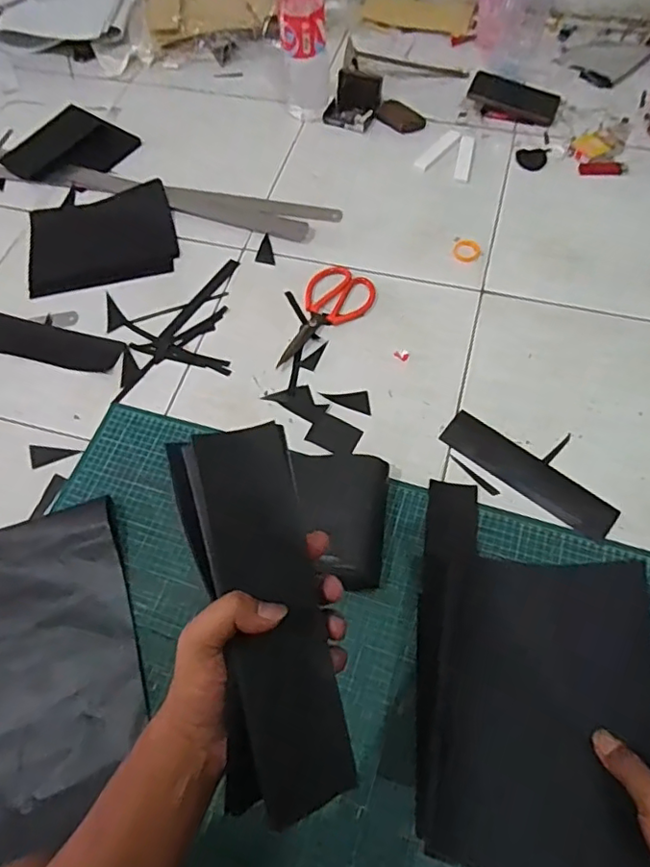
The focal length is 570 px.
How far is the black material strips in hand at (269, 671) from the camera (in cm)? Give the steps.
Opposite edges: (232, 432), (296, 823)
Physical span ≈ 25.3 cm
Apparent span = √((296 - 232)² + (823 - 432)²) = 396 px
Depth = focal length · physical span / apparent span = 570 · 25.3 / 396 = 36.4 cm
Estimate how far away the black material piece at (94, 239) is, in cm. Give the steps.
Opposite edges: (29, 254), (174, 225)
Physical span ≈ 25.8 cm
Apparent span = √((174 - 29)² + (254 - 225)²) = 148 px
Depth = focal length · physical span / apparent span = 570 · 25.8 / 148 = 99.4 cm
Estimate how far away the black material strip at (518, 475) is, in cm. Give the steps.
Opposite edges: (450, 421), (611, 527)
Physical span ≈ 25.4 cm
Apparent span = √((611 - 450)² + (527 - 421)²) = 193 px
Depth = focal length · physical span / apparent span = 570 · 25.4 / 193 = 75.0 cm
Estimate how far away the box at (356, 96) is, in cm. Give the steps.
Opposite edges: (365, 72), (344, 128)
Physical span ≈ 11.5 cm
Apparent span = √((365 - 344)² + (128 - 72)²) = 60 px
Depth = focal length · physical span / apparent span = 570 · 11.5 / 60 = 109.2 cm
